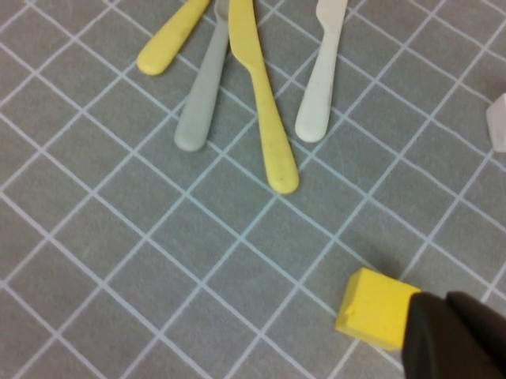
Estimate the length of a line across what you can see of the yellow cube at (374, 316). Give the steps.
Actual size: about 4.0 cm
Endpoints: (365, 341), (389, 278)
Size in the image = sqrt((389 - 365)^2 + (341 - 278)^2) = 67 px
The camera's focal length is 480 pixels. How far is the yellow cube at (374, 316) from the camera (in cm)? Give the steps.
Distance from the camera = focal length * actual size / size in the image = 480 * 4.0 / 67 = 28.7 cm
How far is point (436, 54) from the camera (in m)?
0.369
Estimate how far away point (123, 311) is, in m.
0.299
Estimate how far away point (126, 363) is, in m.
0.290
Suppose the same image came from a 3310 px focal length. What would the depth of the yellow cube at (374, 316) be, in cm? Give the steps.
Distance from the camera = focal length * actual size / size in the image = 3310 * 4.0 / 67 = 197.6 cm
